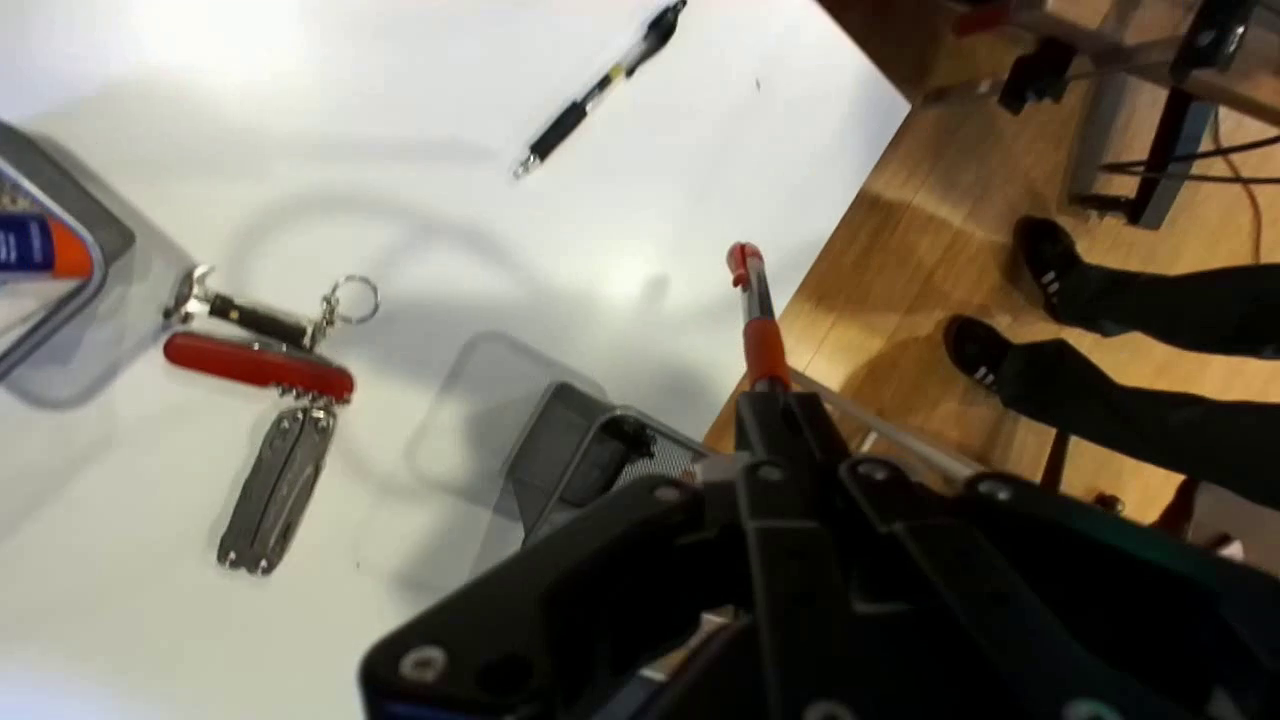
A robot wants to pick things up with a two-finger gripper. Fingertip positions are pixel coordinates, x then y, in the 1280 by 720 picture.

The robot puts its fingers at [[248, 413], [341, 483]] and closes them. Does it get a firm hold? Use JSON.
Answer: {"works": true}

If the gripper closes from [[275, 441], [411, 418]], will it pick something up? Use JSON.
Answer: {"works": false, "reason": "finger_hits_object"}

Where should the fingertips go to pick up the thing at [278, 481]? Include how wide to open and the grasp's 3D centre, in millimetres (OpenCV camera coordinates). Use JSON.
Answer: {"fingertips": [[237, 425], [378, 400]], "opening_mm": 73, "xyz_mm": [-187, 27, 410]}

